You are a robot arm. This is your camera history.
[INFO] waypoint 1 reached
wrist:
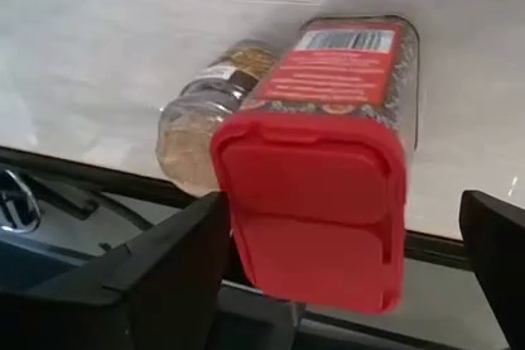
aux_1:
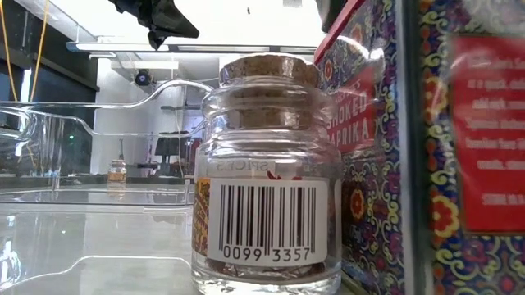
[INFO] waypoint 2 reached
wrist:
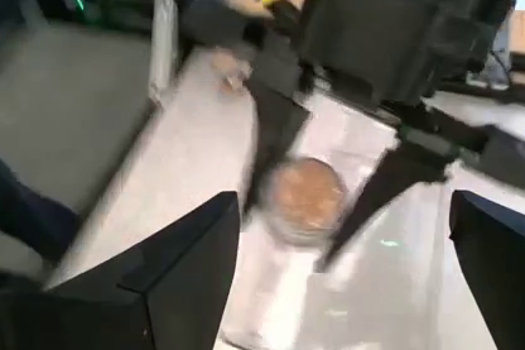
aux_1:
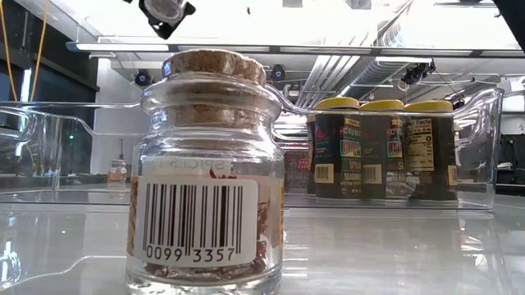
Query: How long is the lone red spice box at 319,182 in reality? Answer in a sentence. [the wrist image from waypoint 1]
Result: I make the lone red spice box at 319,182 about 9.7 cm.
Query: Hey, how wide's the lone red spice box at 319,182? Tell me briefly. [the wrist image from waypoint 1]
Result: 4.7 cm
